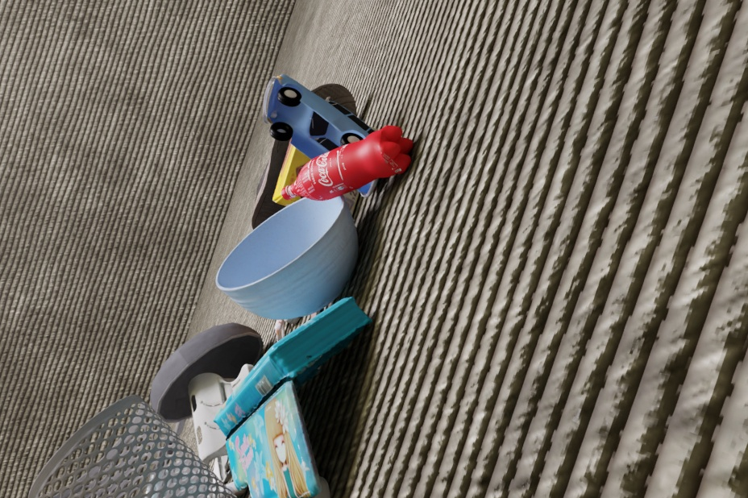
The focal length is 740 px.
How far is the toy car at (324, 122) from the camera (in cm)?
73.6
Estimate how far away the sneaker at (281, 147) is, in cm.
98.2
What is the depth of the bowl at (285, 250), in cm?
72.4
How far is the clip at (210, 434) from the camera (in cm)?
92.9
